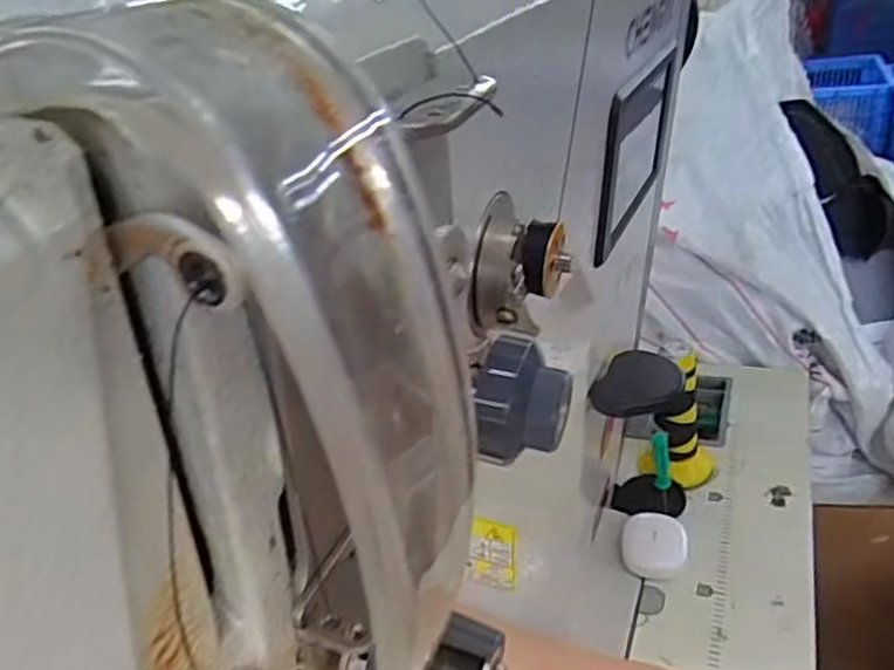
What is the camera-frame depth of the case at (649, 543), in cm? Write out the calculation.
Edge pixels: (619, 546), (688, 546)
Physical span across the line of sight ≈ 5.2 cm
Apparent span = 688 − 619 = 69 px
Focal length ≈ 720 px
Depth = focal length × physical span / apparent span = 720 × 5.2 / 69 = 54.3 cm
